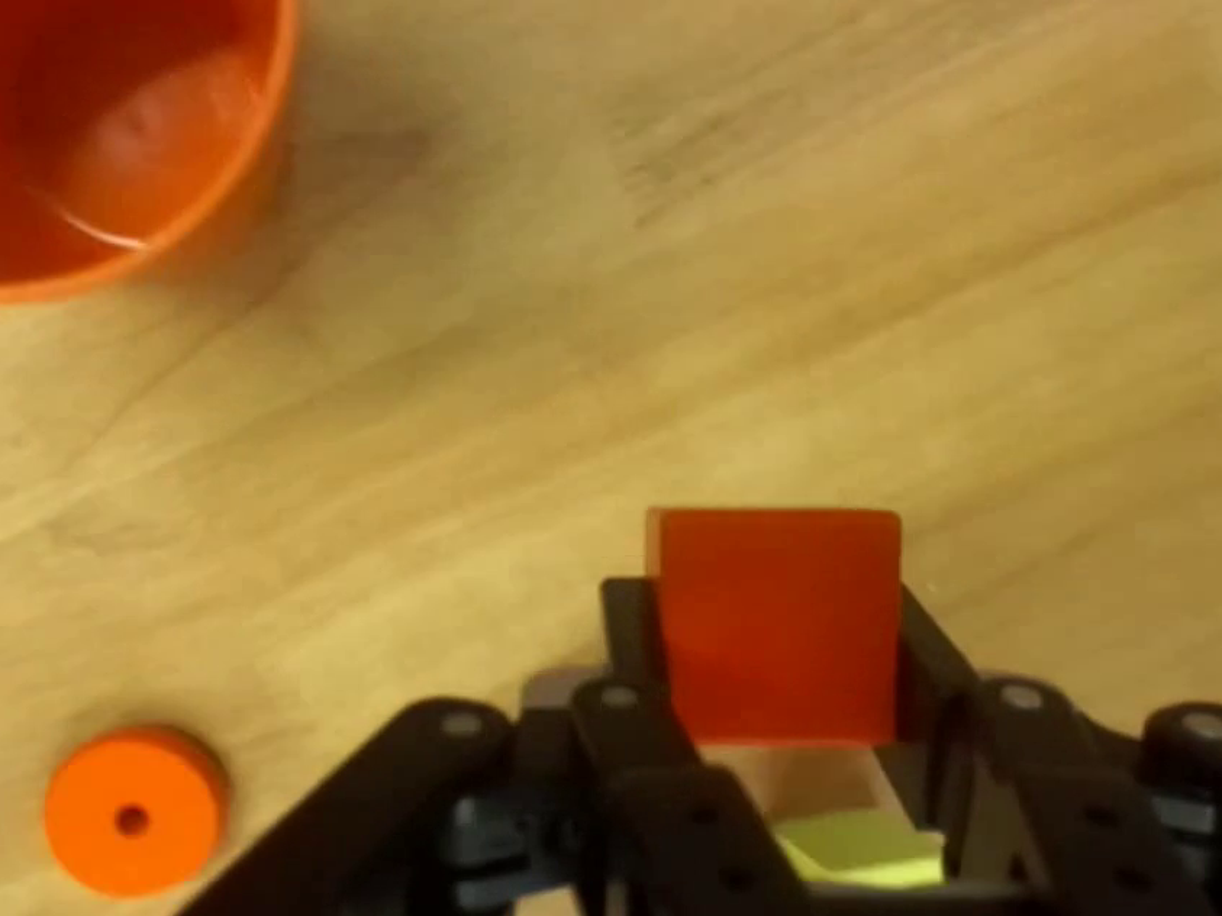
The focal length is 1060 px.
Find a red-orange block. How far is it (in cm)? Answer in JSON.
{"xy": [777, 577], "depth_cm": 15.0}
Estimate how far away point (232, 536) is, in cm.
22.4
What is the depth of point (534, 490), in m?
0.23
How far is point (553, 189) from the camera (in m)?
0.22
